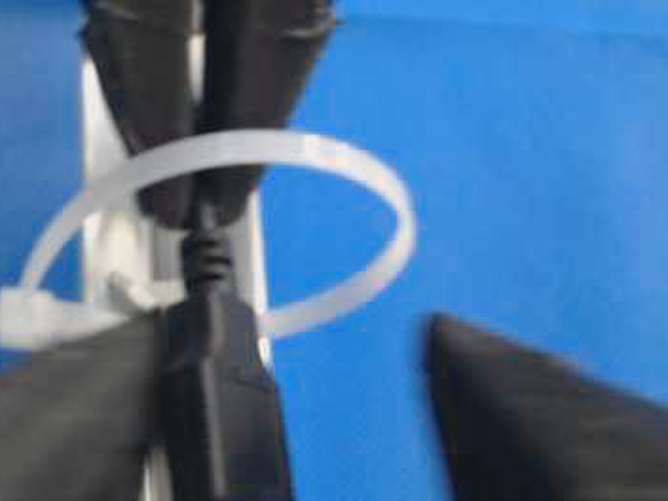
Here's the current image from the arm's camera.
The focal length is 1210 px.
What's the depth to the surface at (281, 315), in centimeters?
~17.8 cm
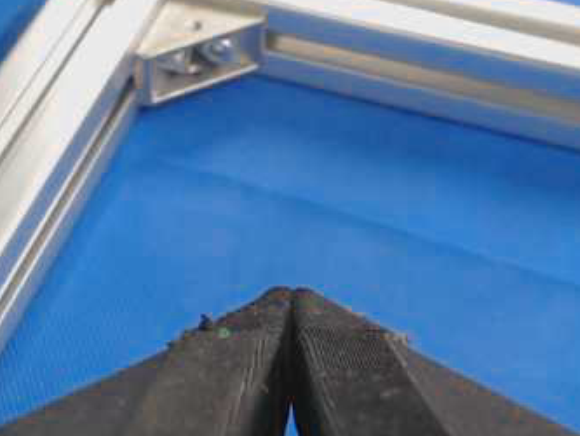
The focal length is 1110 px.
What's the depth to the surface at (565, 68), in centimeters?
~30.9 cm
